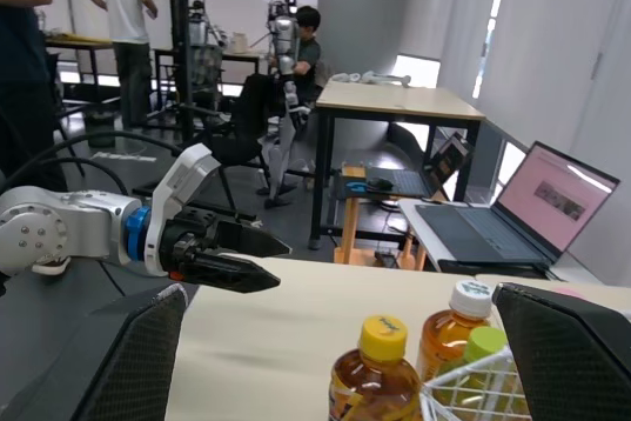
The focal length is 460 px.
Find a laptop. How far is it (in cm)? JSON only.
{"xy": [556, 193], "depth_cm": 105.9}
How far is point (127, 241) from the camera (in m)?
0.388
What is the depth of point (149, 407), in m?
0.080
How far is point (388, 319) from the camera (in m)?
0.307
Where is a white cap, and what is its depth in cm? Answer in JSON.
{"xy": [472, 294], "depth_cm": 33.7}
